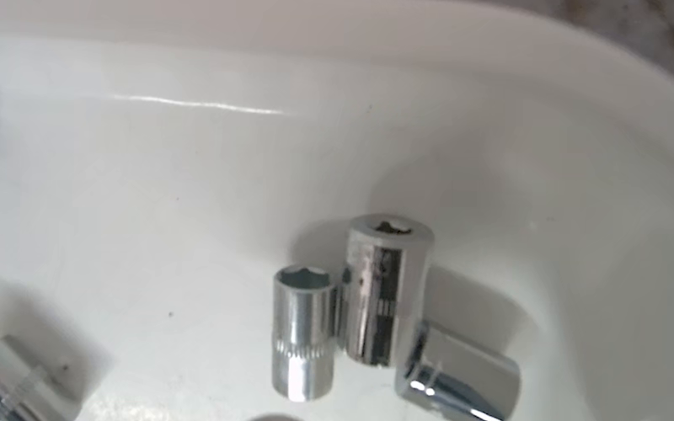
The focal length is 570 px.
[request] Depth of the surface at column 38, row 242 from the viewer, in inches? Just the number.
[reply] 5.1
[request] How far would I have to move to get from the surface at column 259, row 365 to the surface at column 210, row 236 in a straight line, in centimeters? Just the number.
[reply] 3.2
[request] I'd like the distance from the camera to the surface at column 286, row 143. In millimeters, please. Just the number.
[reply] 121
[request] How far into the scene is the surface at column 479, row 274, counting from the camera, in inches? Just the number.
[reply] 5.0
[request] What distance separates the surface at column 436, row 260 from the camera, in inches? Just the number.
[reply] 5.0
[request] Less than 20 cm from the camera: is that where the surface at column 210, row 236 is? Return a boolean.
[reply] true
